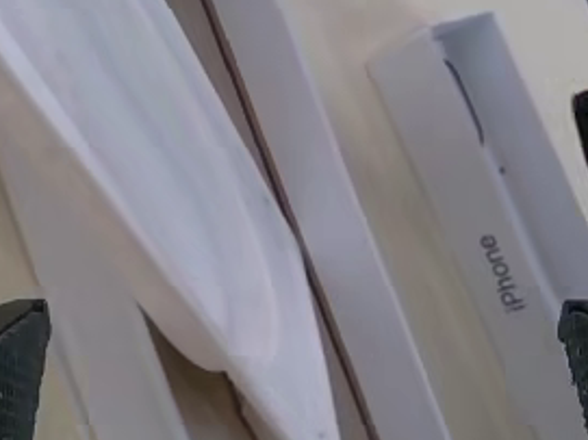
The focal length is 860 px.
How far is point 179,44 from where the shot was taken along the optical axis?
0.602 ft

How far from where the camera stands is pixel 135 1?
17.2cm

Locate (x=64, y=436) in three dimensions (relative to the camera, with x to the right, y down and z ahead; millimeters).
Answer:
(-39, 37, 143)

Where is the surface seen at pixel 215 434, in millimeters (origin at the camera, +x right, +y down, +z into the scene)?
(-16, 45, 175)

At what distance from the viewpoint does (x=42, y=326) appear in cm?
10.4

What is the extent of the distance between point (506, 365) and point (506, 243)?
0.148 feet

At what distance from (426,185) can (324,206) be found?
9.9 centimetres

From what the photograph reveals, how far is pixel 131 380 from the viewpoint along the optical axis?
0.149m

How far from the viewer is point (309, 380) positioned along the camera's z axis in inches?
7.05

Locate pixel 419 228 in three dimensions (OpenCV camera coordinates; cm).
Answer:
(4.4, 0.4, 30.5)

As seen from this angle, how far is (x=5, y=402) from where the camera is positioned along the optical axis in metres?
0.087

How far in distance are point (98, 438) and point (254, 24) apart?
0.422 feet

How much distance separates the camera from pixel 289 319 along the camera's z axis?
0.598 ft

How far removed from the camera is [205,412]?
0.573 ft

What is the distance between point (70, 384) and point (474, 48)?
11.20 inches

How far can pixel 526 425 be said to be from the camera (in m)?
0.319

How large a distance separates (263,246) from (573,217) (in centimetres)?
24.3

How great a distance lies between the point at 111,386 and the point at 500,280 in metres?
0.202
